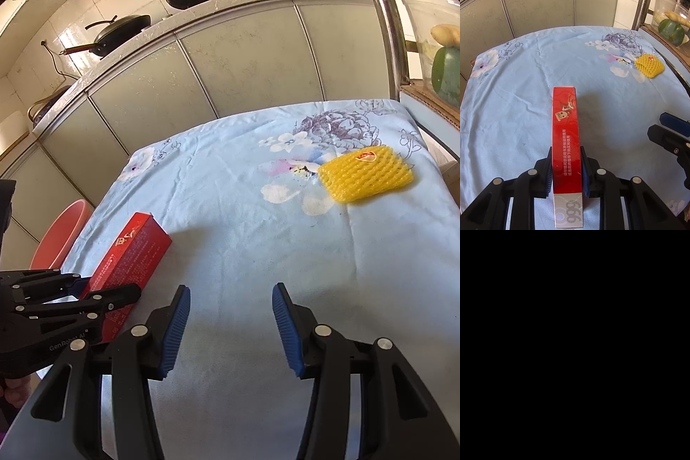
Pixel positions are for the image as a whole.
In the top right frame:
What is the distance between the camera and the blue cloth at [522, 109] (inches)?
Looks like 6.1 inches.

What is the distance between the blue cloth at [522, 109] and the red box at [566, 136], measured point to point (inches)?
~3.6 inches

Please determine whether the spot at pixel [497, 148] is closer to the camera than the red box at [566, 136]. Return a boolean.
false

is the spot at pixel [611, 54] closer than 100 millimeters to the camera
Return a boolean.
false

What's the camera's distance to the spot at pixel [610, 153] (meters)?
I'd estimate 0.132 meters.

